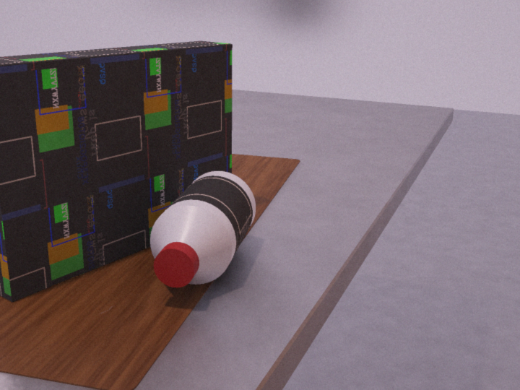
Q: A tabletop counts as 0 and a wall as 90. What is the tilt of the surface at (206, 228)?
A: 51°.
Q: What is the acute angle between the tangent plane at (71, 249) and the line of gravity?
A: 0°.
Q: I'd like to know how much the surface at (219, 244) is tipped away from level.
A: 77°.
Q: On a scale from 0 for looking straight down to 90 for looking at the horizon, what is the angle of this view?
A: 72°.
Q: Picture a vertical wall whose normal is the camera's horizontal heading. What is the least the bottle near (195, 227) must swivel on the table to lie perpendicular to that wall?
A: 10°.
